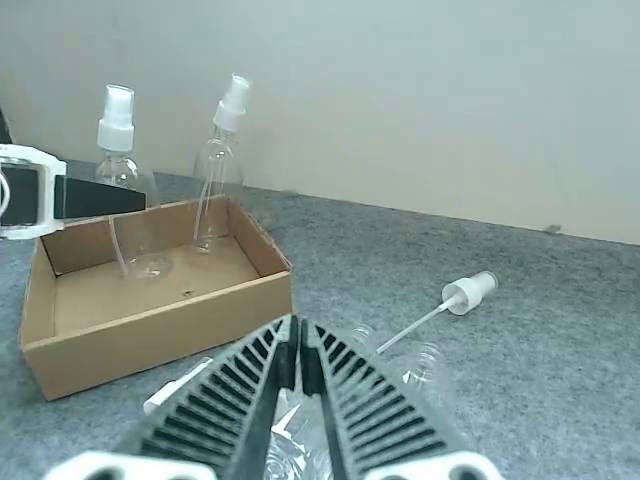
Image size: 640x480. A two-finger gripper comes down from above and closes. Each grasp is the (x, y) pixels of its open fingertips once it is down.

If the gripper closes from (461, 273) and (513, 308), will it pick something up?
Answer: Yes

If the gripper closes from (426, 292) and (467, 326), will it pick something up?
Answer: Yes

